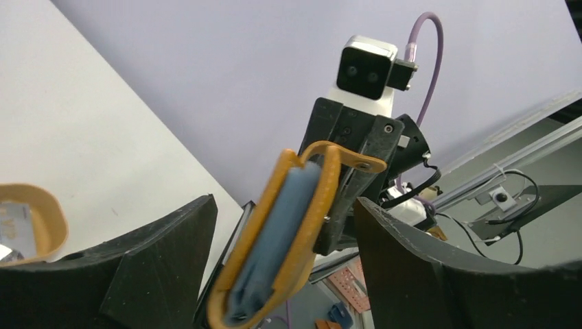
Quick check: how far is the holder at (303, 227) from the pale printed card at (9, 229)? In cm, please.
~43.6 cm
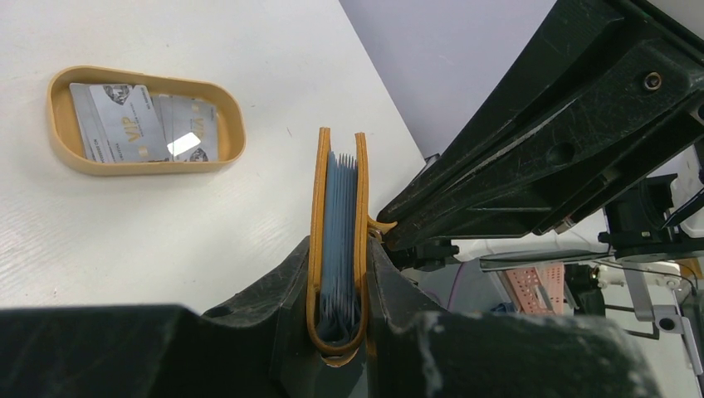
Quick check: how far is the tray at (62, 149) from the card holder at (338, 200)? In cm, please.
~33.1 cm
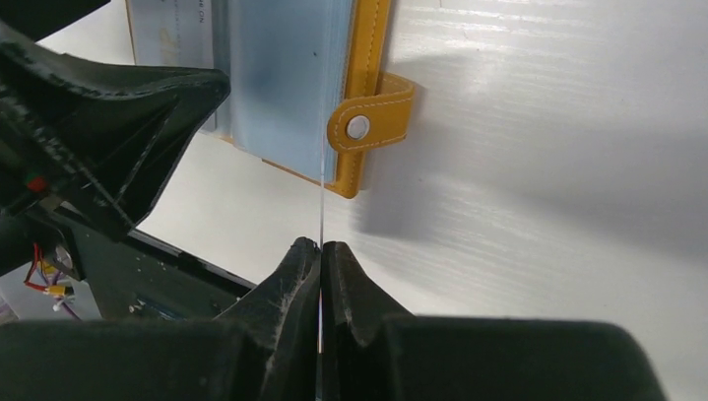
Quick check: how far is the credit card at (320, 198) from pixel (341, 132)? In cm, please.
~7.6 cm
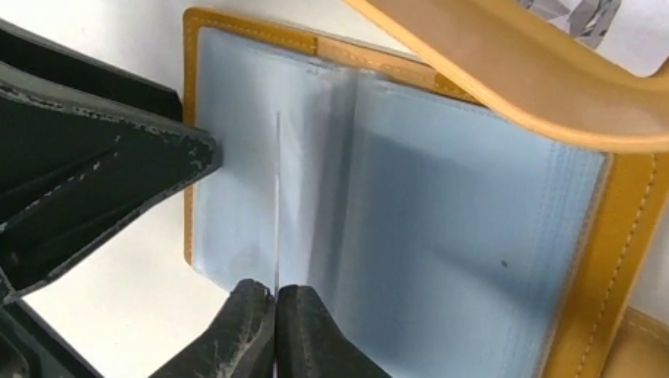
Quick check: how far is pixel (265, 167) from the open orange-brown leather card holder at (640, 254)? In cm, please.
~10.9 cm
